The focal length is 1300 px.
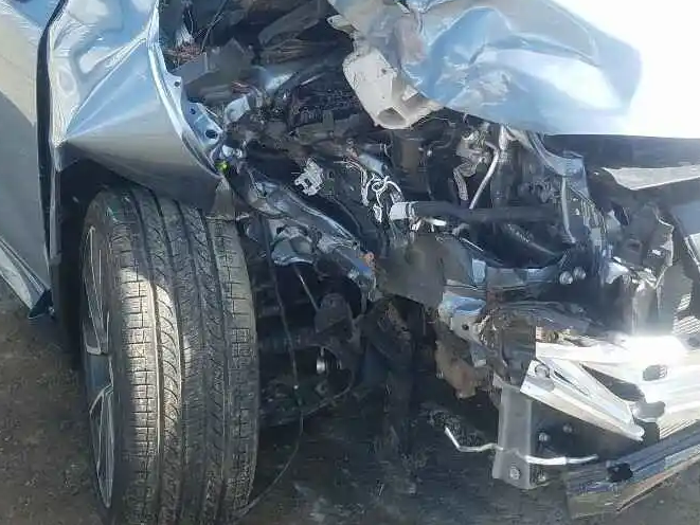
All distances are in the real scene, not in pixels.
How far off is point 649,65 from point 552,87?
0.20 metres

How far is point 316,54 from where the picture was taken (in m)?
2.98

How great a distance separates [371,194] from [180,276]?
0.44 metres

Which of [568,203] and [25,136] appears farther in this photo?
[25,136]

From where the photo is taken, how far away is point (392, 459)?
10.4 feet

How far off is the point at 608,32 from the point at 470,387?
782 mm

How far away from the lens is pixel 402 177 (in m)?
2.76

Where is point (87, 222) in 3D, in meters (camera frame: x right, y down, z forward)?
(-0.60, -0.09, 3.00)

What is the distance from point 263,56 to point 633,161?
94cm

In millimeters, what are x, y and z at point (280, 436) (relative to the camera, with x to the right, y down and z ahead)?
(-178, 447, 3429)

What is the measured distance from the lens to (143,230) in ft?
9.21

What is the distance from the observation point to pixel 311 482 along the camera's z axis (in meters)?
3.25

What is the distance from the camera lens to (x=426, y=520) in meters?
3.12

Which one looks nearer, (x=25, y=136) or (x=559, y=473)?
(x=559, y=473)

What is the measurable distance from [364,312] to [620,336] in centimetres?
70

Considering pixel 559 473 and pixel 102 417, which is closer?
pixel 559 473

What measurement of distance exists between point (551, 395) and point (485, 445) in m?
0.43

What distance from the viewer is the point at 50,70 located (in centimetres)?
301

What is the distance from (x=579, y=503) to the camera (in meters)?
2.49

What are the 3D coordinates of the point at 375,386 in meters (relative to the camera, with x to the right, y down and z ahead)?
(0.06, 0.28, 3.04)

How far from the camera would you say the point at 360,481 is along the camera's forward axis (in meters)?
3.25
